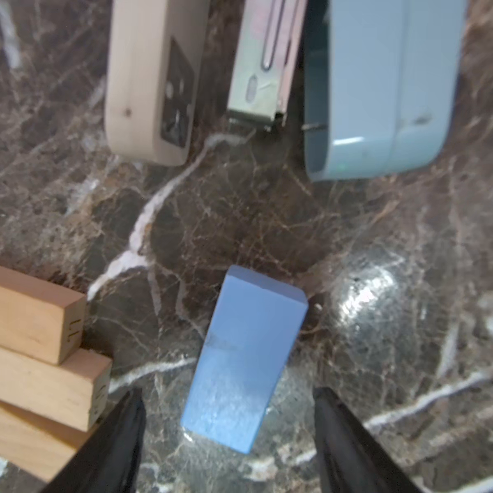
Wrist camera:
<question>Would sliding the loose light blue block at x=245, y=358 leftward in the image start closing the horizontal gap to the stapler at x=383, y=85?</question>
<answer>No</answer>
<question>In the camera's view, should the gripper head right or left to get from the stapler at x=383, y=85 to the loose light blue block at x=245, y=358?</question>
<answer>Left</answer>
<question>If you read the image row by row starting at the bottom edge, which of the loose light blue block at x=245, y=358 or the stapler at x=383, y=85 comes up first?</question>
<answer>The loose light blue block</answer>
